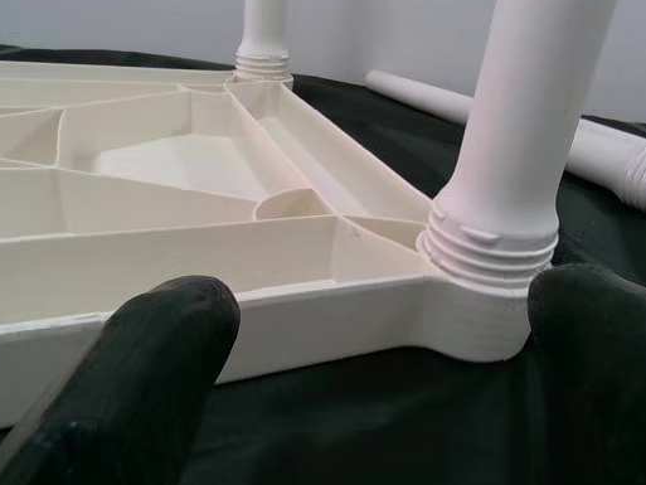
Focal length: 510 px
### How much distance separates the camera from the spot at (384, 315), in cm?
18.3 centimeters

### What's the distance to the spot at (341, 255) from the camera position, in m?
0.221 meters

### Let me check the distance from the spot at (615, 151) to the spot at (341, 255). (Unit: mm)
248 millimeters

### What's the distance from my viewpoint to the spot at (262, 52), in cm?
44.4 centimeters

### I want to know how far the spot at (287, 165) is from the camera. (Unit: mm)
281 millimeters

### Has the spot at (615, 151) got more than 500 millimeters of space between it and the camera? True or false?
false

